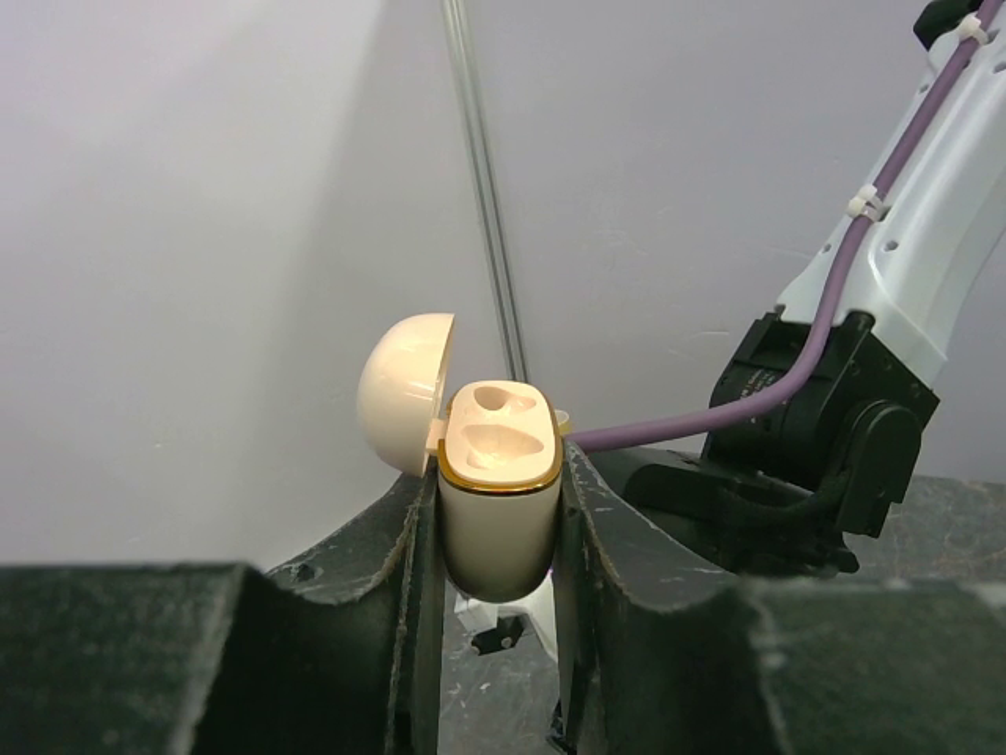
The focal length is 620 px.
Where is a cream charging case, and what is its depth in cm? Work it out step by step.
Location: (497, 444)
Endpoints: (399, 325), (547, 568)
Size in pixels = √((547 − 399)² + (568 − 325)²) = 285 px
Actual size ≈ 5.9 cm
Distance from the camera = focal length × actual size ÷ size in pixels = 620 × 5.9 ÷ 285 = 12.8 cm
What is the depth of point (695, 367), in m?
0.883
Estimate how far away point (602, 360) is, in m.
0.984
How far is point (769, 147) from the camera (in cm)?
74.0
